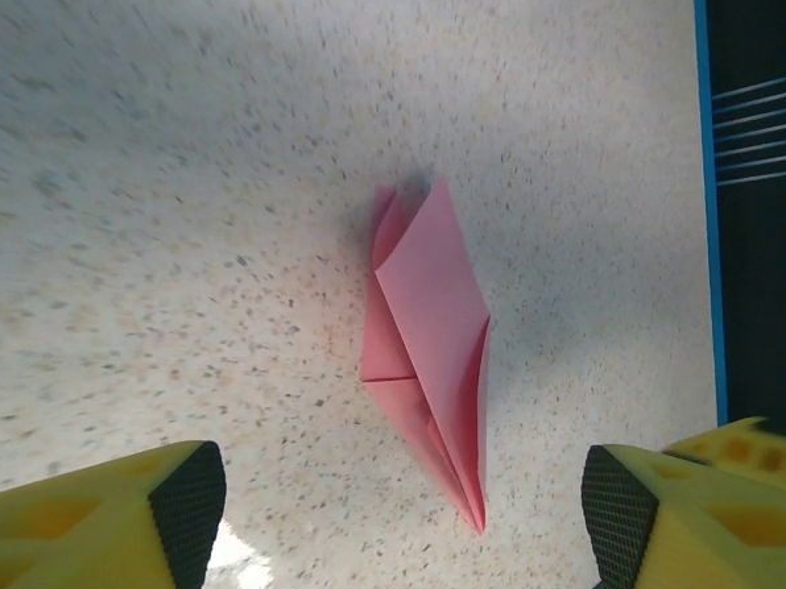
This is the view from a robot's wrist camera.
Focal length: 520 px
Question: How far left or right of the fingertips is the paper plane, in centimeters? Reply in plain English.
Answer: The TCP must translate sideways to align with the paper plane, by 1.4 cm right.

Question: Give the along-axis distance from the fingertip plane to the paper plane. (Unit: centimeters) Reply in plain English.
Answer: Only counting the approach direction, the paper plane is forward of the fingertip plane by 16.7 cm.

